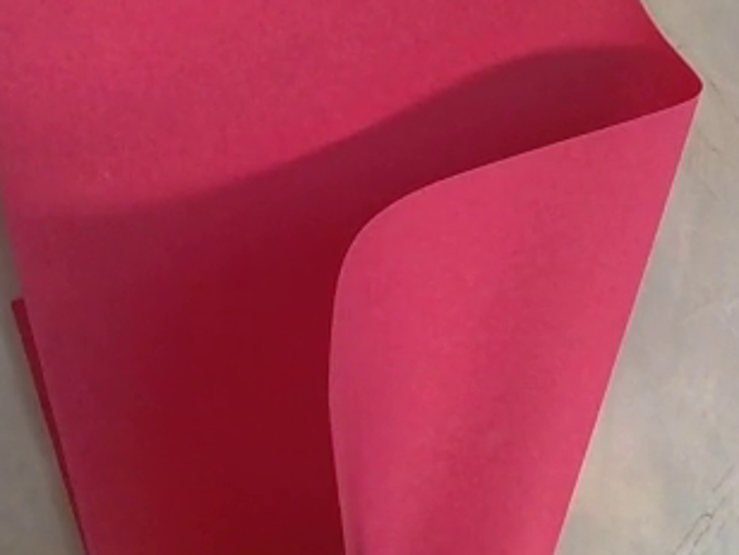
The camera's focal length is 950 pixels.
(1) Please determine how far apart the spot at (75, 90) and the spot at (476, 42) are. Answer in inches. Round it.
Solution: 2 in
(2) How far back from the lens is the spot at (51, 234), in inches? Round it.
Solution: 3 in
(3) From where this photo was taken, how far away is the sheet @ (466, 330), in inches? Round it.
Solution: 4 in
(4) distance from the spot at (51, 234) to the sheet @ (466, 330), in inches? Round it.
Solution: 2 in
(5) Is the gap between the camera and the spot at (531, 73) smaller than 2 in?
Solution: no
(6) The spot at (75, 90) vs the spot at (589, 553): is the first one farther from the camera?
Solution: no
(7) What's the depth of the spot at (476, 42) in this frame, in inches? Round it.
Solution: 4 in
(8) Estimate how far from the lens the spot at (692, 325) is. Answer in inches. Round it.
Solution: 5 in
